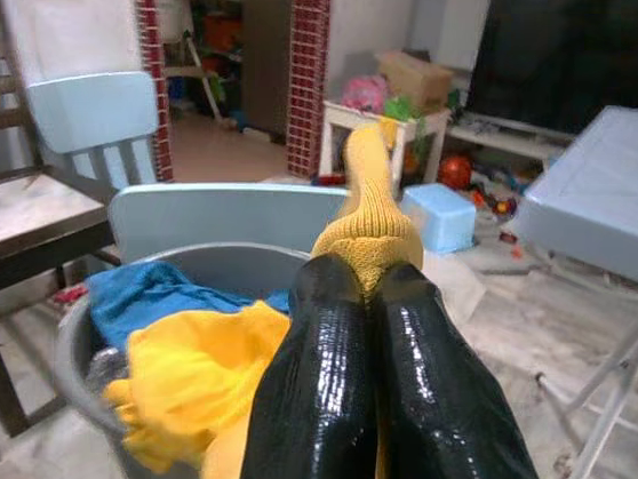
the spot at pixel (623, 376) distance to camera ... 81.2 cm
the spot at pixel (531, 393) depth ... 118.4 cm
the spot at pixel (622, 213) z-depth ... 42.4 cm
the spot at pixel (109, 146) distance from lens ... 135.6 cm
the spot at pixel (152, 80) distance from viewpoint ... 140.4 cm
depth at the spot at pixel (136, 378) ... 35.4 cm
